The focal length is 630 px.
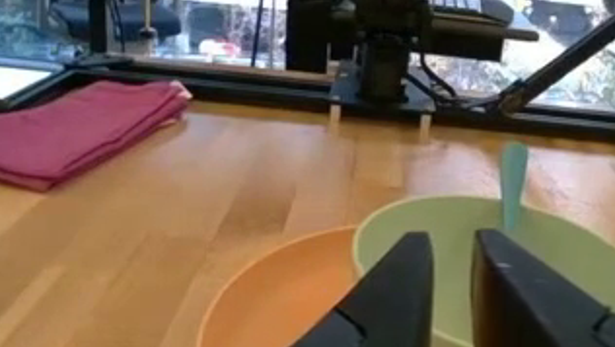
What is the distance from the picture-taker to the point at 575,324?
0.221 ft

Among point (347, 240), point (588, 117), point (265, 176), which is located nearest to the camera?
point (347, 240)

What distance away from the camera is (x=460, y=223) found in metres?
0.373

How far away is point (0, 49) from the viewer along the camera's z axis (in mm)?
3463

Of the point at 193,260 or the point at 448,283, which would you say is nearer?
the point at 448,283

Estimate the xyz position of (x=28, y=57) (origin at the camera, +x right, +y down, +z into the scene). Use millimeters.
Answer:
(-1432, -607, 3473)

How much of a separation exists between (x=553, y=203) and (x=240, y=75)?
0.439 meters

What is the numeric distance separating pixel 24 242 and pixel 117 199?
0.083 m

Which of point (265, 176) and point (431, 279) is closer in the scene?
point (431, 279)

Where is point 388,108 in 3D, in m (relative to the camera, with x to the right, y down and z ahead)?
(0.097, -0.077, 0.738)

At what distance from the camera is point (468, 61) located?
1.052 m

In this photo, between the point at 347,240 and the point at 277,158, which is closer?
the point at 347,240

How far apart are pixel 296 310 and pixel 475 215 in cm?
12.0

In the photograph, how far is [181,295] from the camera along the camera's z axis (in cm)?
40.9

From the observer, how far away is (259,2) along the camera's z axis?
1134mm

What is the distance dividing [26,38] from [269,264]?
343.1 cm

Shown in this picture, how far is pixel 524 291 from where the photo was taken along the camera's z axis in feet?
0.249

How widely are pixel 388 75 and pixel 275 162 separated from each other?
20.4 centimetres

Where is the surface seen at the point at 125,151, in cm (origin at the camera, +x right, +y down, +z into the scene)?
(-16.6, -2.2, 61.4)

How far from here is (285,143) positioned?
0.664 metres

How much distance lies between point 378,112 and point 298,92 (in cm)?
10.4

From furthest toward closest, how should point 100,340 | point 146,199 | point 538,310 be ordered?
point 146,199 > point 100,340 > point 538,310

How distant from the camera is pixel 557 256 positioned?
349 millimetres
